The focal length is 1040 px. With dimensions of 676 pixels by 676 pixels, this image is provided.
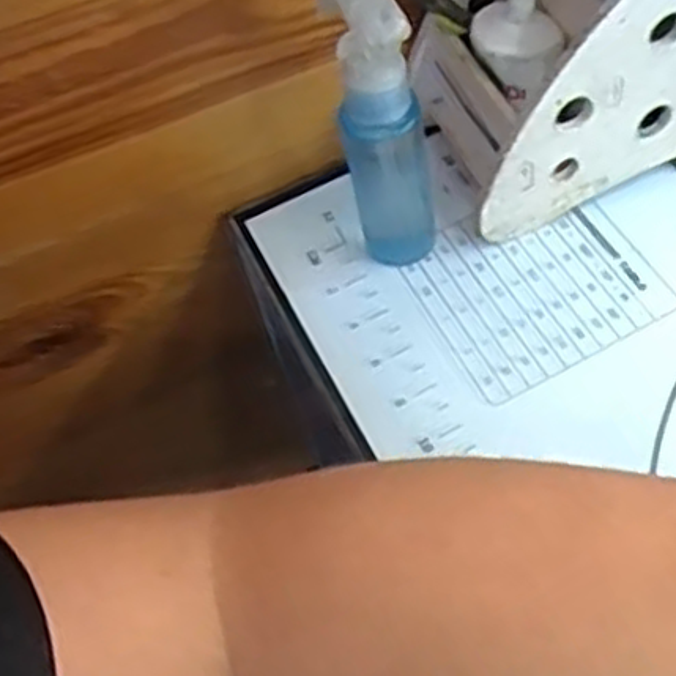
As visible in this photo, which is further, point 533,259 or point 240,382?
point 240,382

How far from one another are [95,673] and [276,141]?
0.770 feet

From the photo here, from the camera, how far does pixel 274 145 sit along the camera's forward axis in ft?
1.462

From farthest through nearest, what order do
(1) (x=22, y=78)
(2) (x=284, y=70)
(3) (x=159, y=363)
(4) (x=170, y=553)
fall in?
(3) (x=159, y=363) > (2) (x=284, y=70) > (1) (x=22, y=78) > (4) (x=170, y=553)

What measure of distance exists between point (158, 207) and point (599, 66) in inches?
7.63

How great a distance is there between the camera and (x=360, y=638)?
11.23 inches

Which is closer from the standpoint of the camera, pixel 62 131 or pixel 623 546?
pixel 623 546

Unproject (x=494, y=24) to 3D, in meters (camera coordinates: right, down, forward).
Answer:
(0.060, -0.120, 0.386)

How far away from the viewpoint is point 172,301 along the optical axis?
0.492m

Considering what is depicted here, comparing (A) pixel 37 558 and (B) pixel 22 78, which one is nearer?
(A) pixel 37 558

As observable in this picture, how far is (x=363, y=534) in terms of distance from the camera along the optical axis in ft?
0.974

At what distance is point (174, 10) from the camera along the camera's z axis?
1.219 ft

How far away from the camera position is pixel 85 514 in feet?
1.034

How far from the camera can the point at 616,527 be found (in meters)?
0.272

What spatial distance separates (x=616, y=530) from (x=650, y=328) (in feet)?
0.459

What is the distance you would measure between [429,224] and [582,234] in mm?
63

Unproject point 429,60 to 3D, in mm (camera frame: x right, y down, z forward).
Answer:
(38, -117, 429)

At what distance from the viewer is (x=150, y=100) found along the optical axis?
400 millimetres

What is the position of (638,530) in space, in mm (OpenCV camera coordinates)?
(77, 49, 268)

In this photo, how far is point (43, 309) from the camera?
18.21 inches

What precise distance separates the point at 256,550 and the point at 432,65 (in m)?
0.224

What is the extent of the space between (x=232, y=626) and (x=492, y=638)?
72mm

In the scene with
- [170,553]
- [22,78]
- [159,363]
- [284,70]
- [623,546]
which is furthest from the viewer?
[159,363]
